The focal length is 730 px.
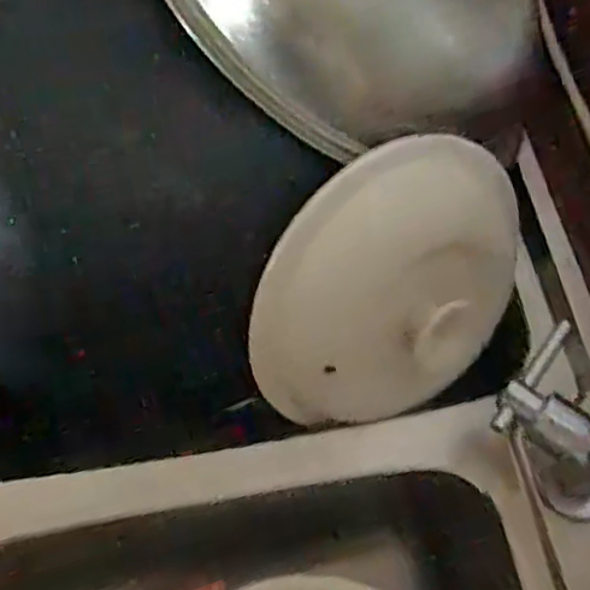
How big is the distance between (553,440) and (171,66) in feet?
0.875

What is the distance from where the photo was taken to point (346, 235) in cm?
35.7

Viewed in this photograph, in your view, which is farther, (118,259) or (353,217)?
(118,259)

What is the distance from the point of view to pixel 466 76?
15.83 inches

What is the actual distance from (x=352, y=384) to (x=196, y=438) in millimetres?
95

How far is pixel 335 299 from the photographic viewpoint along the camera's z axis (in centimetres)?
37.3

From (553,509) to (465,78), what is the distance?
0.782ft

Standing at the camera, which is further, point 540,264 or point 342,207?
point 540,264

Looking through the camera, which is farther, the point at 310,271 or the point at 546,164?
the point at 546,164

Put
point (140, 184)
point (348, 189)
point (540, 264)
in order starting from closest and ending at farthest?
1. point (348, 189)
2. point (140, 184)
3. point (540, 264)

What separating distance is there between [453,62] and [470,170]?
0.207 feet

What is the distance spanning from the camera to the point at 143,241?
41.9cm

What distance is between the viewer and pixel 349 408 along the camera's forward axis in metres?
0.409

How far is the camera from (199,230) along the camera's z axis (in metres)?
0.409

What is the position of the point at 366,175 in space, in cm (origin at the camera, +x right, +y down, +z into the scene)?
(3.4, -5.7, 35.1)

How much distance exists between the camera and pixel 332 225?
35.4 cm

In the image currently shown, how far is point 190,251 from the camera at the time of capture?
0.415 meters

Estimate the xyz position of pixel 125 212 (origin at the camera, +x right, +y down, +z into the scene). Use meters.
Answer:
(-0.097, -0.047, 0.417)

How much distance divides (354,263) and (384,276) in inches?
0.69

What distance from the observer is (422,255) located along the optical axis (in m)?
0.369

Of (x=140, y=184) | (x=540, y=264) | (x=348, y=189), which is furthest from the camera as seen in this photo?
(x=540, y=264)

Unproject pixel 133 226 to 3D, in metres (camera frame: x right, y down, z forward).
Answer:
(-0.093, -0.039, 0.418)

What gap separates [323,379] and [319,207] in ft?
0.324
